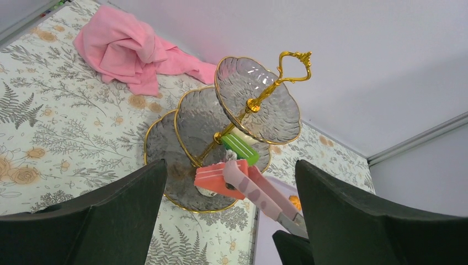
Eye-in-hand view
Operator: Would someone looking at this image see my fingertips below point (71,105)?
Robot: yes
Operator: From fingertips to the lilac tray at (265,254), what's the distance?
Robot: approx. 42.7 centimetres
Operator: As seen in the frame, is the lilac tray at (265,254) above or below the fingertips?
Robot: below
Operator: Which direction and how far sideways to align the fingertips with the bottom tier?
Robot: 15.0 centimetres to the left
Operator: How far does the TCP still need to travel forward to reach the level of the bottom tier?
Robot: approx. 21.9 centimetres
